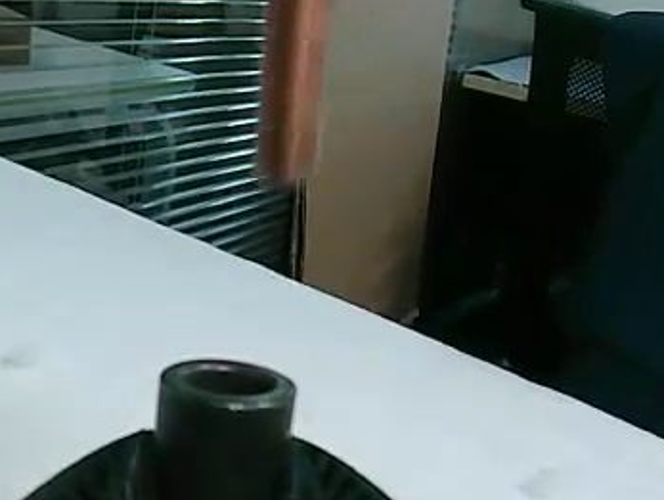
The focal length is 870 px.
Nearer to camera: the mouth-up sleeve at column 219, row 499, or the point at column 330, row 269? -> The mouth-up sleeve at column 219, row 499 is closer.
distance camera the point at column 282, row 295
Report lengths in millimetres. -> Maybe 496 mm.
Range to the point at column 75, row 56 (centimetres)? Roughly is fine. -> The point at column 75, row 56 sits about 82 cm away.
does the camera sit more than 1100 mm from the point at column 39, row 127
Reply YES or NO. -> NO
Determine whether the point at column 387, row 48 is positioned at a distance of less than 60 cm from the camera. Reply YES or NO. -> NO
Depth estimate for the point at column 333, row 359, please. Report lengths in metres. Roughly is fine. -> Approximately 0.44 m.
